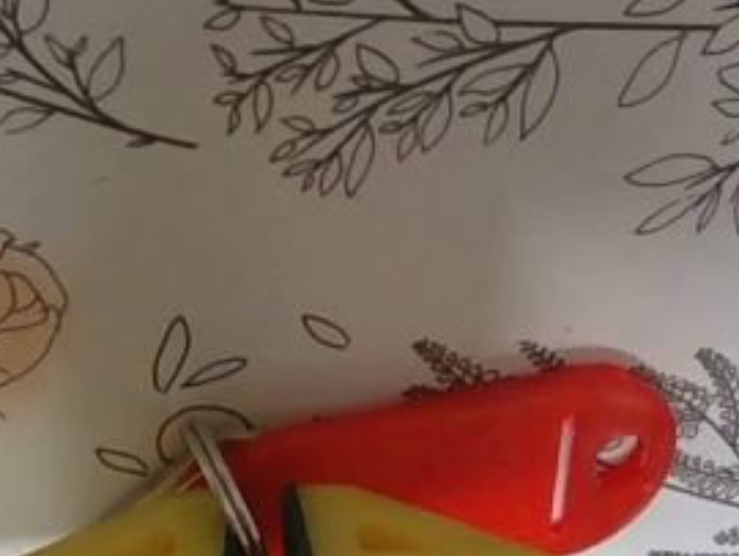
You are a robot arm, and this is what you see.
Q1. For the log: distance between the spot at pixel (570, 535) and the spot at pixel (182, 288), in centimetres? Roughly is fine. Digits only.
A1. 5

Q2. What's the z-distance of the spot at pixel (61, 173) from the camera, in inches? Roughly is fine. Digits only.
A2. 3

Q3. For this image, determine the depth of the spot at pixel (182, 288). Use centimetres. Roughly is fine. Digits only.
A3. 9

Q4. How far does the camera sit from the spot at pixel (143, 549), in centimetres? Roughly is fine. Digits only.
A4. 8

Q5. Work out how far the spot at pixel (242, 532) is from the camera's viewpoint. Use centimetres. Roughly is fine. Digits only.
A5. 9

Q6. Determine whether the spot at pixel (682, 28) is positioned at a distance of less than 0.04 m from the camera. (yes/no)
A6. No

